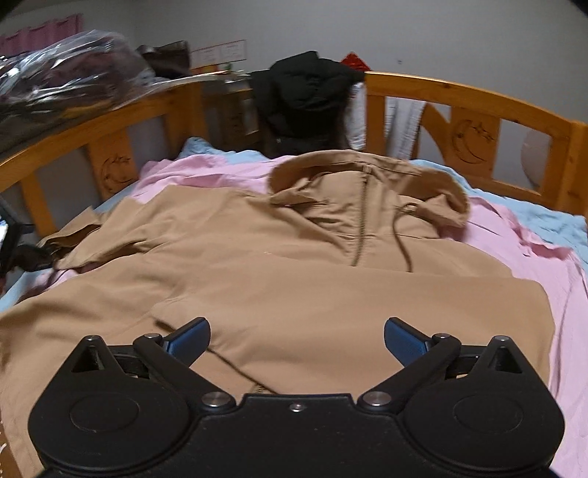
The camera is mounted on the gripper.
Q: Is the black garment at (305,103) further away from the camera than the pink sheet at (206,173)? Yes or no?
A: yes
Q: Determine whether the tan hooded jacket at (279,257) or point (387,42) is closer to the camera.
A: The tan hooded jacket at (279,257) sits closer.
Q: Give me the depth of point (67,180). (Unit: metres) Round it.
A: I'd say 0.43 metres.
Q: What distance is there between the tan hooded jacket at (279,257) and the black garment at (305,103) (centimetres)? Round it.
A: Best guess: 66 centimetres.
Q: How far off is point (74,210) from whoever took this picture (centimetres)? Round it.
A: Maybe 47 centimetres.
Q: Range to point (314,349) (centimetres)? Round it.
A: 23 centimetres or so.
